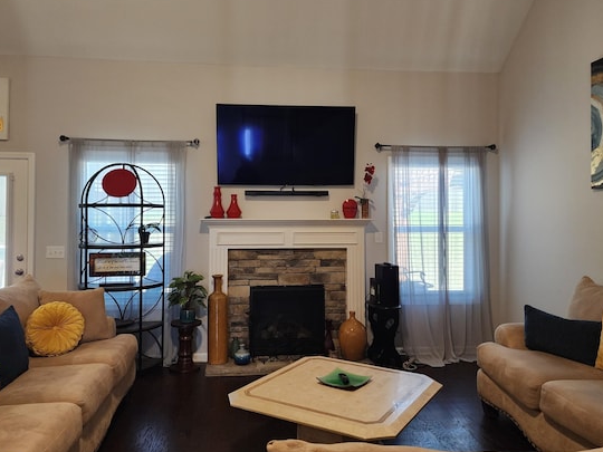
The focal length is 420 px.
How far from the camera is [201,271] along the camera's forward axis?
4250mm

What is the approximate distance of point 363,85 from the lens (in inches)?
174

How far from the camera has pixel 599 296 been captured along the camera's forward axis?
2.89 meters

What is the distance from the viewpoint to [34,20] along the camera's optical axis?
3.81 metres

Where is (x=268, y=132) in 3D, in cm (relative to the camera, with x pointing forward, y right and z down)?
(424, -34, -95)

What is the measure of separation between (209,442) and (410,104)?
365 cm

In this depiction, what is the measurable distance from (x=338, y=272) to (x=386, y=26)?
2.49 meters

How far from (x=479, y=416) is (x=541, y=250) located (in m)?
1.68

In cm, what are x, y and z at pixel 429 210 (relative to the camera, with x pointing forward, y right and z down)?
(440, 133, -17)

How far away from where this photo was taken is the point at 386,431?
190 cm

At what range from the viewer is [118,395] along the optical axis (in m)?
2.97

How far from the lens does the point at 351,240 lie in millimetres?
4294

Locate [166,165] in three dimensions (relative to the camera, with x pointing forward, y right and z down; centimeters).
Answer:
(414, -133, -60)

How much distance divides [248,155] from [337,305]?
178 centimetres

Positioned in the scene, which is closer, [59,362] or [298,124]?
[59,362]

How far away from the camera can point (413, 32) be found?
13.7ft

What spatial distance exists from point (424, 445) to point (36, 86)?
4521 mm

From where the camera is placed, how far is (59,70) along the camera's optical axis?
4071 millimetres

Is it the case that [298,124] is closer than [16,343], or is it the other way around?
[16,343]

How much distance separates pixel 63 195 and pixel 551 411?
426cm
